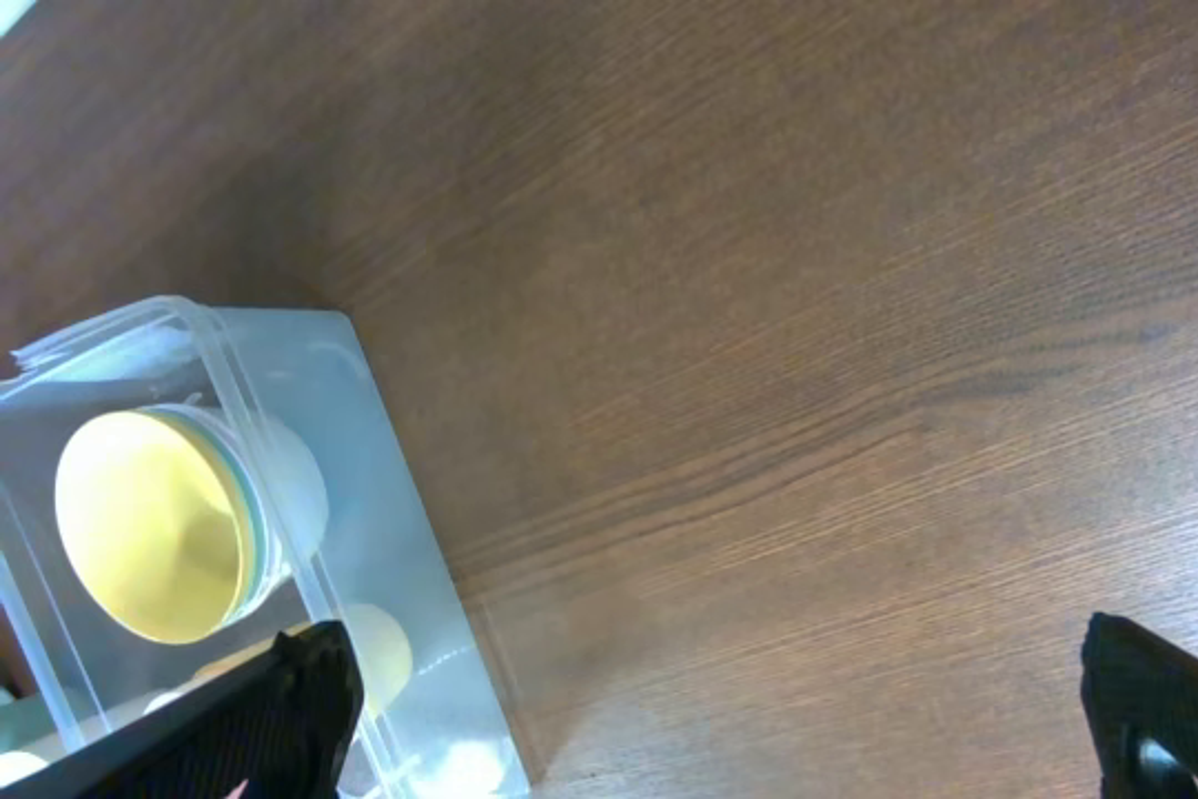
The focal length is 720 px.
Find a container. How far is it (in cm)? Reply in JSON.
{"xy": [249, 373], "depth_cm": 30.4}
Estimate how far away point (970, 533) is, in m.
0.314
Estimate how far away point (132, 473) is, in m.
0.353
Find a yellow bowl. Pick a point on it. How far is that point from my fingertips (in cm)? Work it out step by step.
Where the fingertips would meet: at (702, 661), depth ≈ 9.5 cm
Yellow bowl: at (149, 502), depth ≈ 35.6 cm
Ahead = object depth - fingertip depth = 35.6 - 9.5 = 26.1 cm
Right of the fingertips ≈ -27.6 cm
Down from the fingertips ≈ 1.8 cm
Total distance = √(ahead² + right² + down²) = √(26.1² + (-27.6)² + 1.8²) = 38.0 cm
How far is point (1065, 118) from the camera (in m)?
0.277
